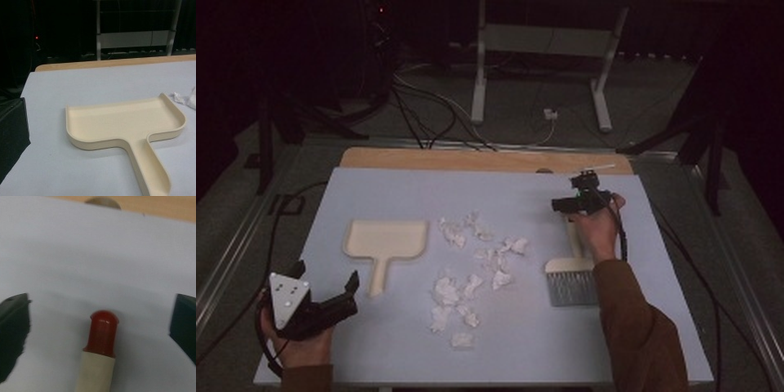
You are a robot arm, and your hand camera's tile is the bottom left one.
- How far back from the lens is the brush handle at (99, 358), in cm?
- 11.4 centimeters
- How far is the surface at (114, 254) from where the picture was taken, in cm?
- 17.0 centimeters
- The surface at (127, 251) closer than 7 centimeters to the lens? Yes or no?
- no
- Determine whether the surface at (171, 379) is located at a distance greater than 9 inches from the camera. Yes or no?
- no
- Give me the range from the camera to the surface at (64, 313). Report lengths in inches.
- 5.8 inches
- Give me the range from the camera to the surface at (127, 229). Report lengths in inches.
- 7.2 inches
